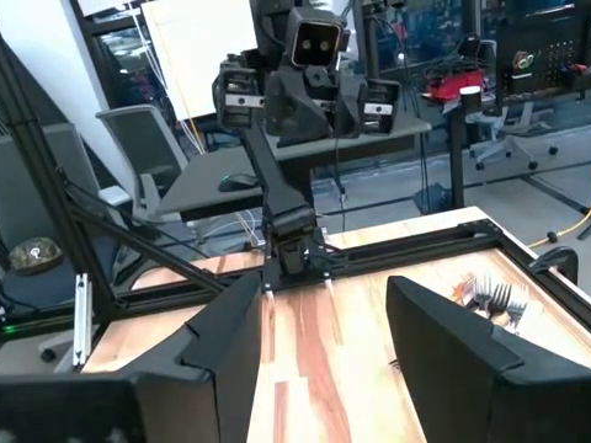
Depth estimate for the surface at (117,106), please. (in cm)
approx. 352.3cm
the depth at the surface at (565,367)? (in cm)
approx. 6.1cm
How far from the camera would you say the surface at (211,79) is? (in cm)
approx. 307.1cm
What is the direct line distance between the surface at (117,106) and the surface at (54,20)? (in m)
approx. 0.769m
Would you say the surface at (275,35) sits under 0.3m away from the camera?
no
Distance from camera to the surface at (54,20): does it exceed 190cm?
yes
